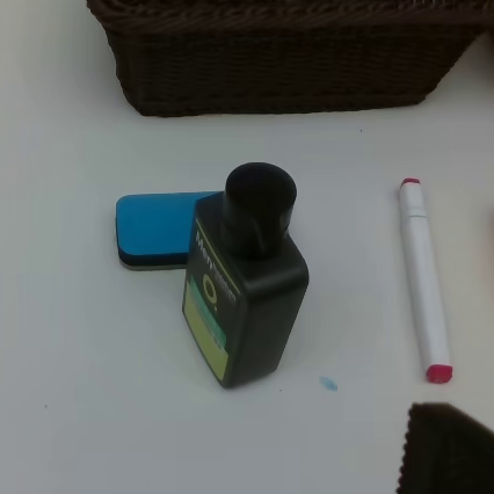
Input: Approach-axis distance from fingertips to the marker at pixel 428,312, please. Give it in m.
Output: 0.273 m from the fingertips.
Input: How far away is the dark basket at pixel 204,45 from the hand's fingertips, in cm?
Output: About 37.4 cm straight-line.
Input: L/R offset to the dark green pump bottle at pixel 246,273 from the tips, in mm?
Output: From here, 39 mm right.
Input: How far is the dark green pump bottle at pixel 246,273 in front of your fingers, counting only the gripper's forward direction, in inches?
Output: About 7.6 in.
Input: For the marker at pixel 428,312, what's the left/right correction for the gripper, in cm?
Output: Roughly 15.9 cm right for the marker at pixel 428,312.
